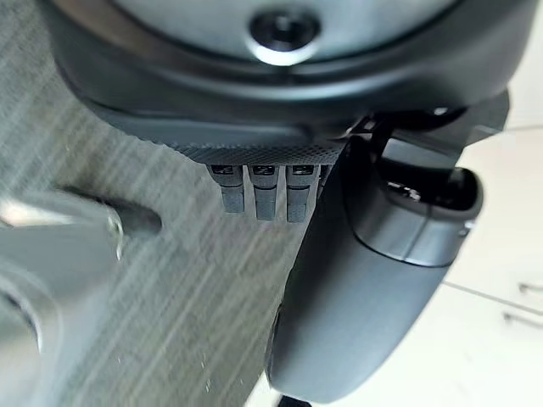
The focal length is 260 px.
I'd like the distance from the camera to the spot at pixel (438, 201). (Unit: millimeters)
I'd say 62 mm.
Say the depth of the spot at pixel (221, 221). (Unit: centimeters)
Around 66 cm.
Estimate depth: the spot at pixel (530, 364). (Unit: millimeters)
The depth is 401 mm.
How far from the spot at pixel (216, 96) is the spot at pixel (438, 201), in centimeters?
~6 cm
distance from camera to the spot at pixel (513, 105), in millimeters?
The spot at pixel (513, 105) sits about 562 mm away.
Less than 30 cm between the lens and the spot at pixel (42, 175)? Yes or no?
No
